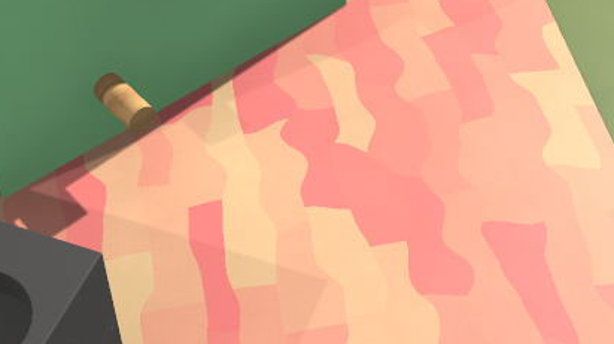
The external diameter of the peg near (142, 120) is 11 millimetres.
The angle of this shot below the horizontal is 48°.
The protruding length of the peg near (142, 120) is 22 millimetres.
